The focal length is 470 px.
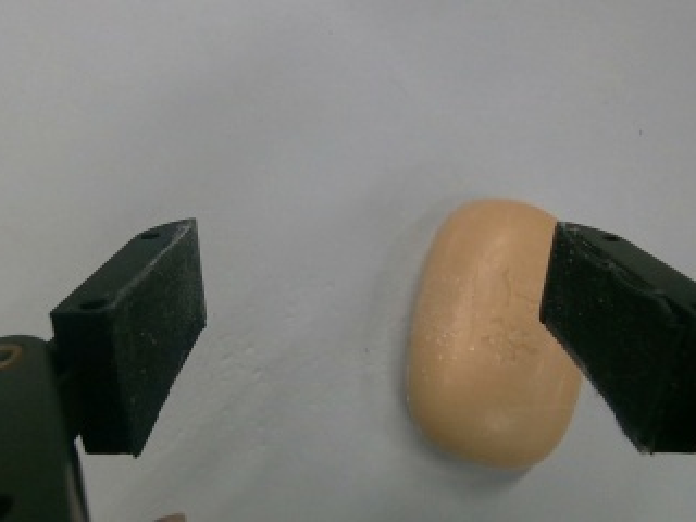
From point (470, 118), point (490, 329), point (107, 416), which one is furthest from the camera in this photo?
point (470, 118)

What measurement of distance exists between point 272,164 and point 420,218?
64 mm

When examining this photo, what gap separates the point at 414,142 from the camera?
0.657ft

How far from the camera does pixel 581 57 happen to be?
8.61 inches

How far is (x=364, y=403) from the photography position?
16.7cm

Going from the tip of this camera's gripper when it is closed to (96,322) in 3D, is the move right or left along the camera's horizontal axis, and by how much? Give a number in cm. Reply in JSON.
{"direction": "left", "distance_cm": 4.1}

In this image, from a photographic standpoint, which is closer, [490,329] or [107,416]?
[107,416]

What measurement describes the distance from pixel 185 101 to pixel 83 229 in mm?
68

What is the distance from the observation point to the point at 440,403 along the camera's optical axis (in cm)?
15.0

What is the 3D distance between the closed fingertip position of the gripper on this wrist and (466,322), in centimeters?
6.3

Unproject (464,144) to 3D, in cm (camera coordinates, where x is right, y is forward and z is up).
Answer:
(5.0, 20.1, 5.0)

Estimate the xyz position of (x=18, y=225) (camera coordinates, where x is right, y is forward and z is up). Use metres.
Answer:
(-0.128, 0.180, 0.014)

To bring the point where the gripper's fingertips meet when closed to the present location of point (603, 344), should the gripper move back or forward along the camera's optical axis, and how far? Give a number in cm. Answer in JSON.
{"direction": "back", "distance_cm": 2.1}

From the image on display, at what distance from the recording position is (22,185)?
18.5 cm

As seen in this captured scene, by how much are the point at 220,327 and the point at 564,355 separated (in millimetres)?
119

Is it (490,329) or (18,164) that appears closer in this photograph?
(490,329)

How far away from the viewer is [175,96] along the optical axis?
0.201 metres

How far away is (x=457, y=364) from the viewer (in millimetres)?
151

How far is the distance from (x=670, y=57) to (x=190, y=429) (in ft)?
0.863

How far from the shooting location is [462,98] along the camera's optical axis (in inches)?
8.21

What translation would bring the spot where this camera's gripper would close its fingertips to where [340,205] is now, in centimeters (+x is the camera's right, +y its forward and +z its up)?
(-0.7, 8.2, 1.8)

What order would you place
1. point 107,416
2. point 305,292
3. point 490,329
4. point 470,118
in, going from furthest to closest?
point 470,118
point 305,292
point 490,329
point 107,416

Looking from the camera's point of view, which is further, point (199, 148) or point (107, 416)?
point (199, 148)

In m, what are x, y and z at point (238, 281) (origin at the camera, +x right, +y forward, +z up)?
(-0.041, 0.178, -0.008)

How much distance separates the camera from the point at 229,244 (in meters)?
0.182

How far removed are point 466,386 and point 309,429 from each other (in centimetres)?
5.6
